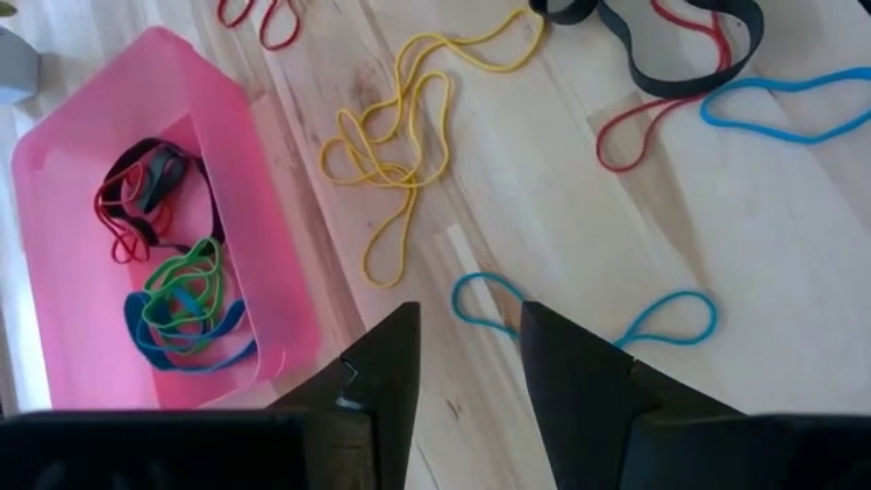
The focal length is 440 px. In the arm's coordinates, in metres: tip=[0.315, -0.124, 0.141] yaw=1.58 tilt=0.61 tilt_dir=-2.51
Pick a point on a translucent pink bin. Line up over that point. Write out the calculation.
Translucent pink bin: pixel (161, 95)
Where the gripper would land: (560, 316)
Gap right in the image: about -0.303 m
Gap up in the image: about 0.177 m
Image right, in the arm's axes = (cos(yaw), sin(yaw)) = (cos(1.58), sin(1.58)) = (-0.009, 1.000)
Image up, in the arm's axes = (-sin(yaw), cos(yaw)) = (-1.000, -0.009)
Move = gap right * image right + gap up * image up = -0.303 * (-0.009, 1.000) + 0.177 * (-1.000, -0.009) = (-0.174, -0.305) m
New position = tip + move = (0.315, -0.124) + (-0.174, -0.305) = (0.141, -0.429) m
Length of the move = sqrt((-0.174)^2 + (-0.305)^2) = 0.351 m
Lined up before moving (within 0.02 m)? 0.351 >= 0.02, so no
